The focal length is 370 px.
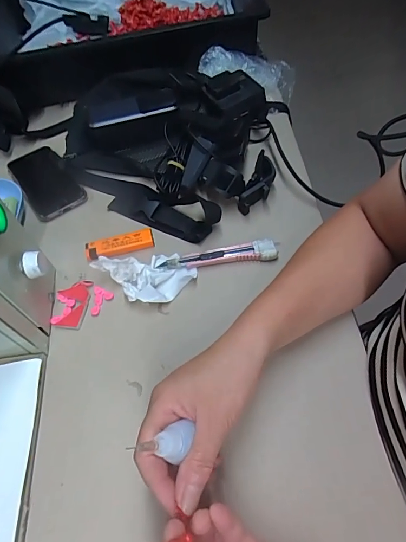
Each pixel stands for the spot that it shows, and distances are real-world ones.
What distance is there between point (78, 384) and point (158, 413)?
0.437 ft

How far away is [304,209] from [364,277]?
0.492ft

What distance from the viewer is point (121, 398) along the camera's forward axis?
1.189 feet

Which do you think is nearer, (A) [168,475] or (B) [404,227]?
(A) [168,475]

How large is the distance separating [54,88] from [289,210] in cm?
44.2

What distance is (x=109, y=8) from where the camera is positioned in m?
0.730

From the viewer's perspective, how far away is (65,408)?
35.5 cm

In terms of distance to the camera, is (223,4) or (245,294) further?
(223,4)

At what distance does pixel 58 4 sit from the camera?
2.477 ft

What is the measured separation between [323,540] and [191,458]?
0.449 feet

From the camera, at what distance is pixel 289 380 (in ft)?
1.161

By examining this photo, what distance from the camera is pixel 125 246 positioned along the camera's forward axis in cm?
44.5

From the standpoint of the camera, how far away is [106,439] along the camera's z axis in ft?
1.126

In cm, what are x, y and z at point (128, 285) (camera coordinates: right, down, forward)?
(-8.0, 1.5, 40.5)

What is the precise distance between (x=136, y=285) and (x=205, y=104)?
1.142 feet

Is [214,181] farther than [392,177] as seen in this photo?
Yes

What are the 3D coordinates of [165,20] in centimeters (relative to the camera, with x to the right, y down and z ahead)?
(-7.1, -47.8, 69.1)

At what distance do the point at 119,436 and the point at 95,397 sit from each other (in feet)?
0.141

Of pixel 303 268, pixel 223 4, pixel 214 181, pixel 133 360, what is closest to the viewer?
pixel 303 268

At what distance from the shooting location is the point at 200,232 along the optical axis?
1.443ft

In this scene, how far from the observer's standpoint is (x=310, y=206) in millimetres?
464

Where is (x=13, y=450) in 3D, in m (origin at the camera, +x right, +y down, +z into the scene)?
(-0.162, 0.153, 0.330)

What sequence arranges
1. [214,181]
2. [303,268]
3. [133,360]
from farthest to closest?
[214,181] → [133,360] → [303,268]
